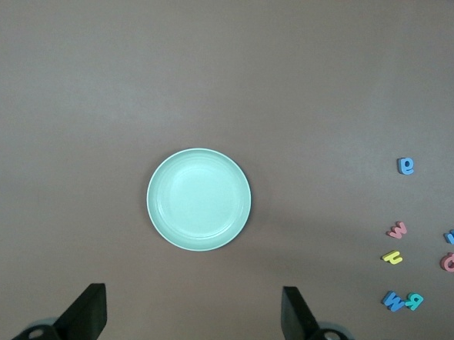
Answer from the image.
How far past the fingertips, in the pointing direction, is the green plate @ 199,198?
426 mm
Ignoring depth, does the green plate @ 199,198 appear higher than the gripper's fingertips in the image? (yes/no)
yes
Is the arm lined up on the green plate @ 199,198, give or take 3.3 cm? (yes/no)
yes
